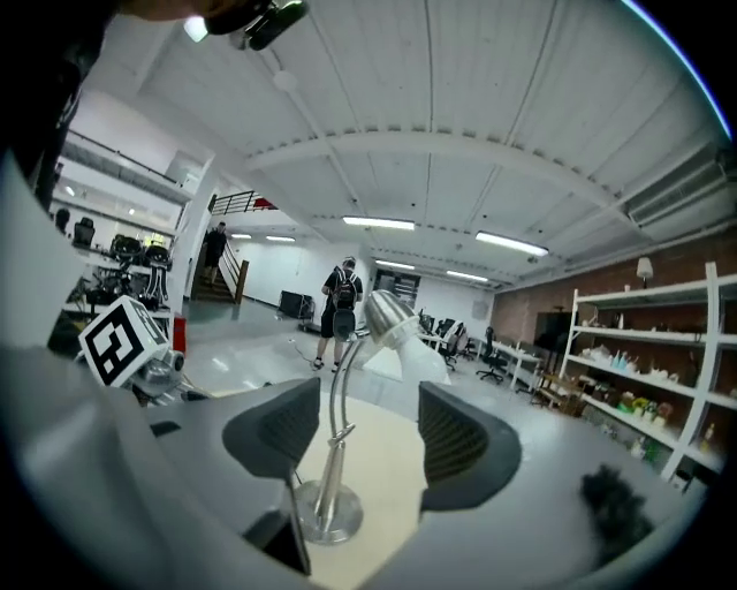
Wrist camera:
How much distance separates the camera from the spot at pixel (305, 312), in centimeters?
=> 476.7 cm
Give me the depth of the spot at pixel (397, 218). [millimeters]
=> 3323 mm
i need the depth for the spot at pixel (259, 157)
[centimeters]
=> 186.8 cm
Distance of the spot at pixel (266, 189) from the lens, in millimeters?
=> 2609 mm
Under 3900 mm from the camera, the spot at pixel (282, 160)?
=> yes
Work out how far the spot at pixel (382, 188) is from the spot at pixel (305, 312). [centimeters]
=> 377.1 cm
